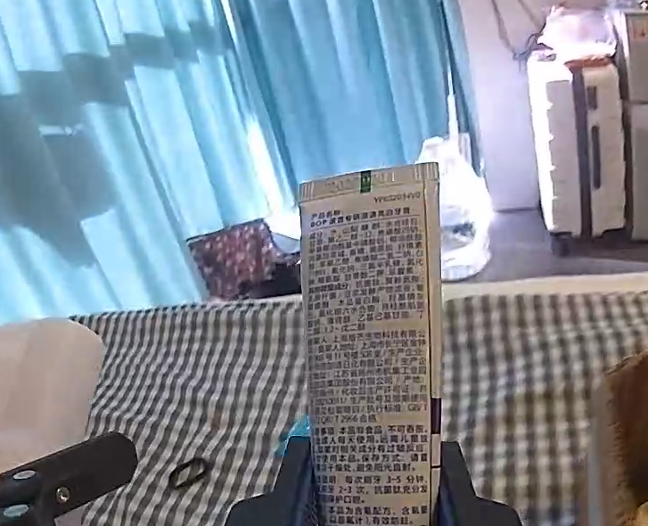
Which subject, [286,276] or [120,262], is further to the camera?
[286,276]

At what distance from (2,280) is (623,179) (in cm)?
180.2

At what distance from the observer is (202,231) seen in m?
2.006

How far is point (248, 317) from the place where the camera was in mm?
681

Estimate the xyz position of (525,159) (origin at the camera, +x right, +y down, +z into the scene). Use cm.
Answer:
(77.9, -41.8, 203.3)

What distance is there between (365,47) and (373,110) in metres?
0.267

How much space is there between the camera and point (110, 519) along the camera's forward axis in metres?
0.488

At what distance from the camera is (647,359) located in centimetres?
29.0

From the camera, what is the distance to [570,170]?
163.6 centimetres

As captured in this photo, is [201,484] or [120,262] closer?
[201,484]

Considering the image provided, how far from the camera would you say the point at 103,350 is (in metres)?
0.744

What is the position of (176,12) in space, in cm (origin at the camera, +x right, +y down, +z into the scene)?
(-55.3, -92.9, 183.8)

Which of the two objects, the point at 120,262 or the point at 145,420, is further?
the point at 120,262

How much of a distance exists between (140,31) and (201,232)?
0.767m

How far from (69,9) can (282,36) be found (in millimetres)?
1026

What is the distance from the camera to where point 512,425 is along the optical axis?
1.491 ft

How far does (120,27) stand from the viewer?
1568mm
